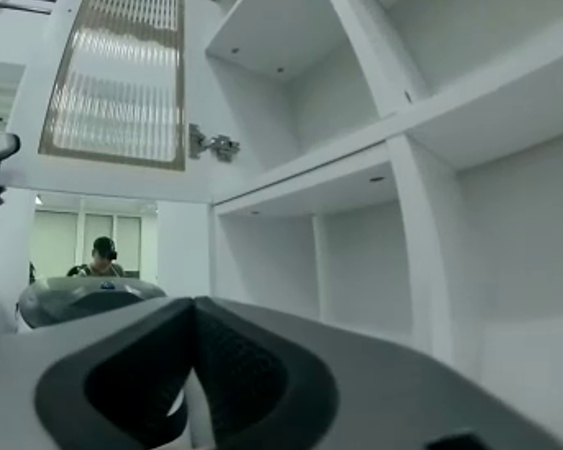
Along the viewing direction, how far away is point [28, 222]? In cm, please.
About 86.9 cm.

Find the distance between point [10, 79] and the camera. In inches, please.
About 31.7 in.

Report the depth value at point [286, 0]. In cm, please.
About 32.8 cm.

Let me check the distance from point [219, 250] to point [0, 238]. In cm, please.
About 136.2 cm.

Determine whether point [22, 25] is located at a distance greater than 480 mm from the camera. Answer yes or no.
Yes.

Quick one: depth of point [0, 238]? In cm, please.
About 75.0 cm.

